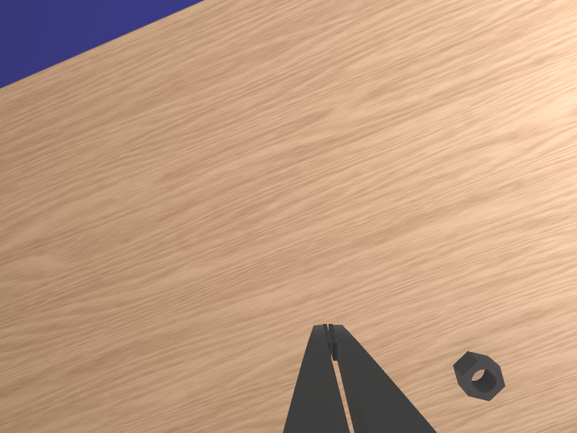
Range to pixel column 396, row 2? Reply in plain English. Along the camera's viewing axis, pixel column 396, row 2 is 31.3 cm out.
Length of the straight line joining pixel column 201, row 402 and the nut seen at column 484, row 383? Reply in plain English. distance from pixel column 201, row 402 to the nut seen at column 484, row 383 is roughly 30.6 cm
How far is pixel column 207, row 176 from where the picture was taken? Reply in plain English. The distance from the camera to pixel column 207, row 176 is 33.1 cm.
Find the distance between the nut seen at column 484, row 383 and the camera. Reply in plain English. The z-distance from the camera to the nut seen at column 484, row 383 is 33.0 cm.
